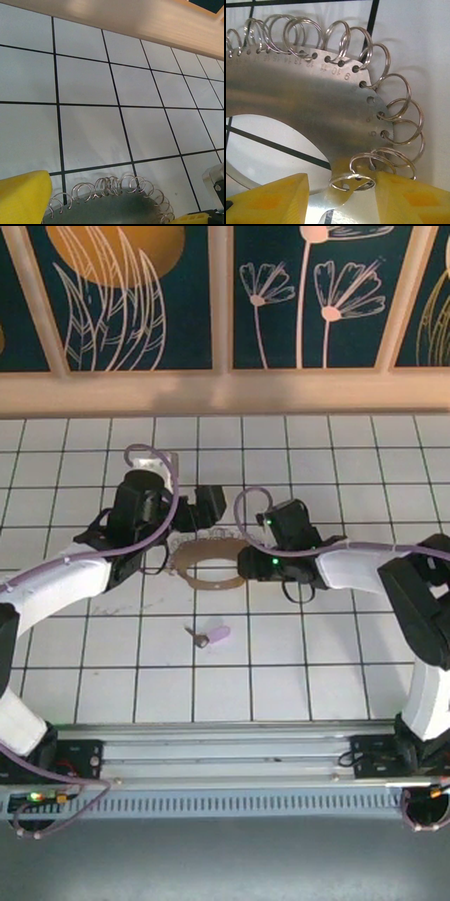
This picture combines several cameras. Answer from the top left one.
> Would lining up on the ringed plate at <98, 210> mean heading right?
no
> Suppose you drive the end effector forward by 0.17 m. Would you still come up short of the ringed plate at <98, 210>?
no
